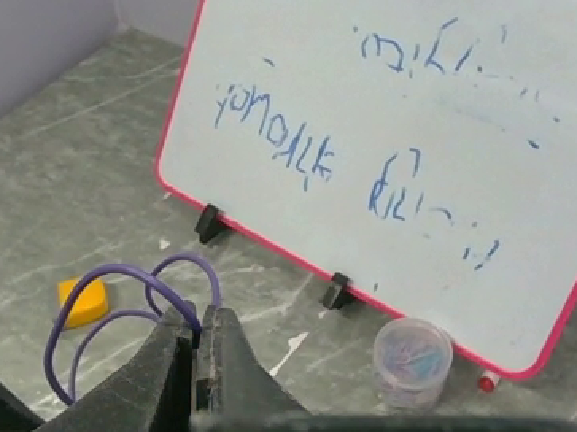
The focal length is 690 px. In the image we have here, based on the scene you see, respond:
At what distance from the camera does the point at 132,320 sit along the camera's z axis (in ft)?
2.069

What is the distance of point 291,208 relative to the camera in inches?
24.82

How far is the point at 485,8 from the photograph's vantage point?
1.742 ft

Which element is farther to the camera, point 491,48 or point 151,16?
point 151,16

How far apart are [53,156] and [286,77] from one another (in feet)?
1.072

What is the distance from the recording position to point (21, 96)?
0.897 m

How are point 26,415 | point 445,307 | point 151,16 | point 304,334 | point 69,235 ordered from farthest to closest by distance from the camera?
point 151,16 → point 69,235 → point 304,334 → point 445,307 → point 26,415

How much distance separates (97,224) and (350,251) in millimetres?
281

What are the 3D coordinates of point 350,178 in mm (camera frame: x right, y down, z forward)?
(51, -32, 599)

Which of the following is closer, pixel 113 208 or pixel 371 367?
pixel 371 367

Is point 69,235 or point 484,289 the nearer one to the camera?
point 484,289

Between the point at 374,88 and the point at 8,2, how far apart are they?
0.507 m

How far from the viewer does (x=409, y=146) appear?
22.41 inches

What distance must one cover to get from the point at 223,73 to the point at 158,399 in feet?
1.970

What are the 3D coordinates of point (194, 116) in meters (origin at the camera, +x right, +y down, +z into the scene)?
(-0.095, -0.099, 0.686)

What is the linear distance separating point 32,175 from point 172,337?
72.0 centimetres

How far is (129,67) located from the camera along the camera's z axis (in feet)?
2.968

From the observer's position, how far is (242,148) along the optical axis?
0.657 metres

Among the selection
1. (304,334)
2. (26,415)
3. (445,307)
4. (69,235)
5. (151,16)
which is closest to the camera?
(26,415)

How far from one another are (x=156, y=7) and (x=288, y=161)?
413mm

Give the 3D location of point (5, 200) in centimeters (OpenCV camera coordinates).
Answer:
(-31.8, -1.7, 74.9)

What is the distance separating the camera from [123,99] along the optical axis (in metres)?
0.859

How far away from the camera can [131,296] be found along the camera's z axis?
650mm
